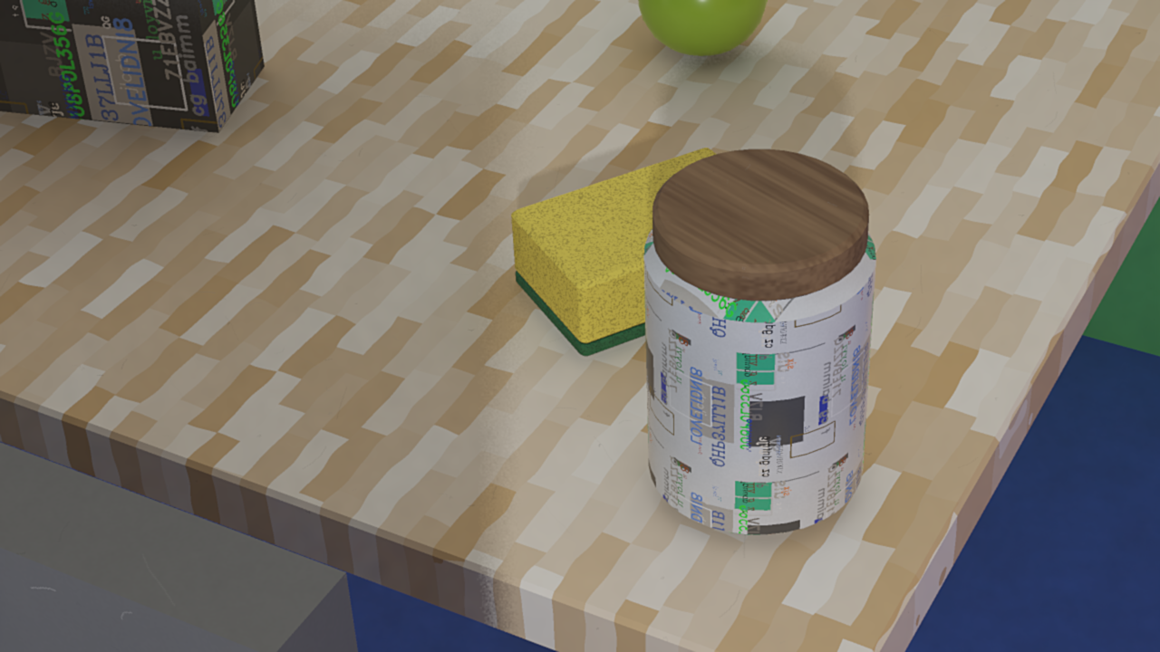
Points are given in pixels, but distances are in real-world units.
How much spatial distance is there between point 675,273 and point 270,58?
40.7 cm

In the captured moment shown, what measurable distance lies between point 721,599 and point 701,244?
0.426ft

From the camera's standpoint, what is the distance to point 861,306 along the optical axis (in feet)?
2.289

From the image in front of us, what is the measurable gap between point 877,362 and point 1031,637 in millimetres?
1075

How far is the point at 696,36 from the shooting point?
38.95 inches

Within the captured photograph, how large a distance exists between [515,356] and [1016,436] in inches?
7.96

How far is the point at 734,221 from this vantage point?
0.692 meters

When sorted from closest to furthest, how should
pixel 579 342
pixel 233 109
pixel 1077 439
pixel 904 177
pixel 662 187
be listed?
pixel 662 187 → pixel 579 342 → pixel 904 177 → pixel 233 109 → pixel 1077 439

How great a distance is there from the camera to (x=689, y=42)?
99.3 centimetres

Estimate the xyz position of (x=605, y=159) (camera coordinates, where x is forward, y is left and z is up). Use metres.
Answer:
(0.948, -0.012, 0.077)

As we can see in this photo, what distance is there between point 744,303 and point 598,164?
0.905 ft

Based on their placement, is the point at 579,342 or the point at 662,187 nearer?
the point at 662,187

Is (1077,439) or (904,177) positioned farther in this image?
(1077,439)

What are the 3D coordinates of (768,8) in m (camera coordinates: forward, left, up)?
(1.054, -0.096, 0.163)

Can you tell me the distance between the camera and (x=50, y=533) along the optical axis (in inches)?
13.05

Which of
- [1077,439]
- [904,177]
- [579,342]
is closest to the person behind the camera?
[579,342]

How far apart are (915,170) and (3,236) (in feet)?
1.346

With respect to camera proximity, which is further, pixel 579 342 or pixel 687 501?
pixel 579 342

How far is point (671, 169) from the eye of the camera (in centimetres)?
87.2

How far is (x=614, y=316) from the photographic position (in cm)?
82.7

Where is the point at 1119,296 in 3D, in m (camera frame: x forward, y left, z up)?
(2.115, -0.555, 0.030)

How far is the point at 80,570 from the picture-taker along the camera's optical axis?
32.5cm

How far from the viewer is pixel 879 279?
0.867 meters
